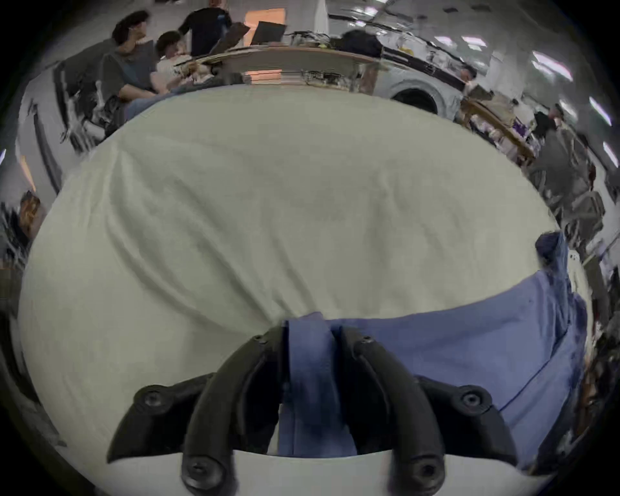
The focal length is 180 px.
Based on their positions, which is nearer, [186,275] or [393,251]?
[186,275]

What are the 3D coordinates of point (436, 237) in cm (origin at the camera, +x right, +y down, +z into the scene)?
(12.0, -1.1, 14.9)

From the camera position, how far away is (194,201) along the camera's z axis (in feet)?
0.472

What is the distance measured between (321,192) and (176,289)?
0.465ft

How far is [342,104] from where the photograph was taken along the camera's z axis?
0.365 metres

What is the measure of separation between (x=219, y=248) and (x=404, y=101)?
4.209 ft

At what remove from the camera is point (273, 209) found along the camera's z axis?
0.474ft

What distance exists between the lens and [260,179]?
16.3 cm

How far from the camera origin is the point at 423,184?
19.0 cm

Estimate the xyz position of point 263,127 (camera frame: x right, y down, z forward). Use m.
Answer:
(-0.071, -0.186, 0.236)

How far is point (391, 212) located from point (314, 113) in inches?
10.79

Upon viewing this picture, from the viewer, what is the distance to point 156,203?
0.459 feet

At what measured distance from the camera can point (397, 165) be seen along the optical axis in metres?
0.206

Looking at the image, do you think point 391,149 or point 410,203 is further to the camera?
point 391,149

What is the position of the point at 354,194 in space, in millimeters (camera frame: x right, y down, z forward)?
(41, -50, 164)

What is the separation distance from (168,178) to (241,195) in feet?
0.361

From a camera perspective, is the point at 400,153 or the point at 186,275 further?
the point at 400,153

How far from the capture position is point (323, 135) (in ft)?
0.761

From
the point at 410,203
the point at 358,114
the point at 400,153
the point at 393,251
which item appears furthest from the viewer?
the point at 358,114

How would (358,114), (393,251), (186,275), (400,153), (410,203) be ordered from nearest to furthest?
(186,275), (393,251), (410,203), (400,153), (358,114)

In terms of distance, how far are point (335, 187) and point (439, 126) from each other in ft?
2.029

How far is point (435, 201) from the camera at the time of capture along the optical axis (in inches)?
6.90
